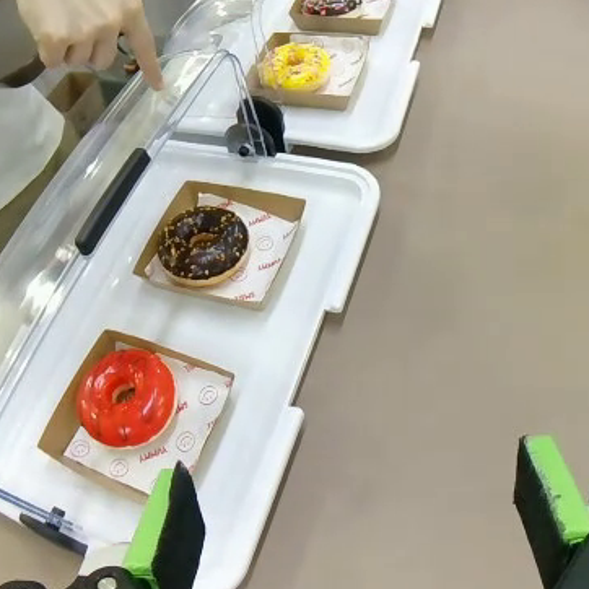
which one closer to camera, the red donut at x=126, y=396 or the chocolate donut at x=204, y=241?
the red donut

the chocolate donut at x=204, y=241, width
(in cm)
approx. 9.2 cm

